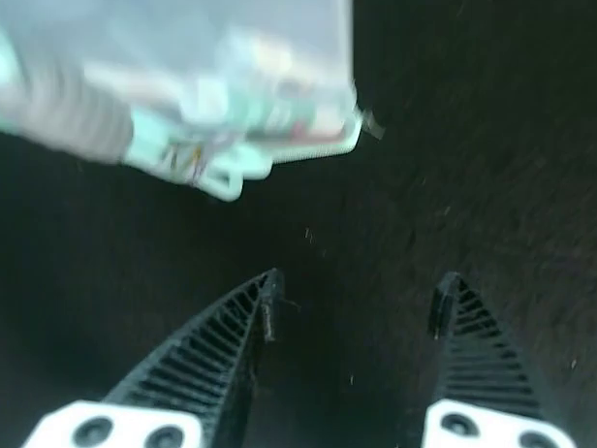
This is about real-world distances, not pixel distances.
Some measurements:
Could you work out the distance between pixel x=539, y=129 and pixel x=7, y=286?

roughly 0.395 metres

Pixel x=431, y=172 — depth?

roughly 0.269 metres

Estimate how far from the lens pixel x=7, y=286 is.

roughly 0.350 metres

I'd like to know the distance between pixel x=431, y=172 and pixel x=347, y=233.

roughly 0.064 metres

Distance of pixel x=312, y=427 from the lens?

roughly 0.293 metres

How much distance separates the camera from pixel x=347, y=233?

roughly 0.283 metres

